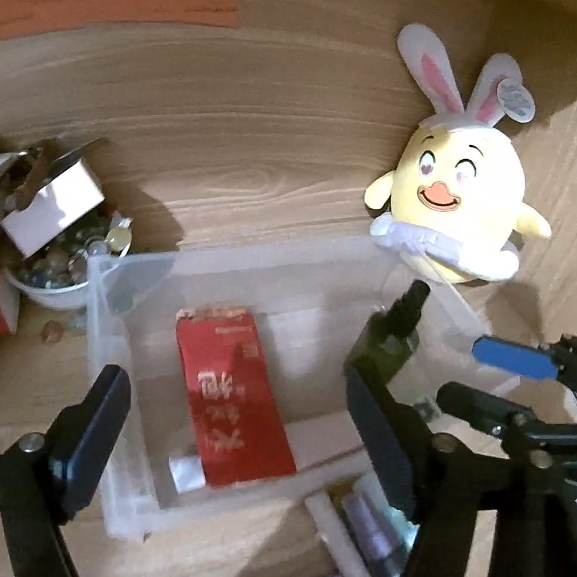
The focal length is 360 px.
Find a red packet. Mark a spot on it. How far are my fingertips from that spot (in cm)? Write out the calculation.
Where the fingertips would meet: pixel (238, 371), depth: about 13.1 cm
Red packet: pixel (234, 415), depth: about 20.8 cm
Ahead = object depth - fingertip depth = 20.8 - 13.1 = 7.7 cm
Right of the fingertips: about -0.2 cm
Down from the fingertips: about 4.9 cm
Distance = sqrt(ahead^2 + right^2 + down^2) = sqrt(7.7^2 + (-0.2)^2 + 4.9^2) = 9.1 cm
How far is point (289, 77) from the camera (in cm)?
29.0
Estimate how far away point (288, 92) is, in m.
0.300
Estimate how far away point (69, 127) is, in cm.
25.3
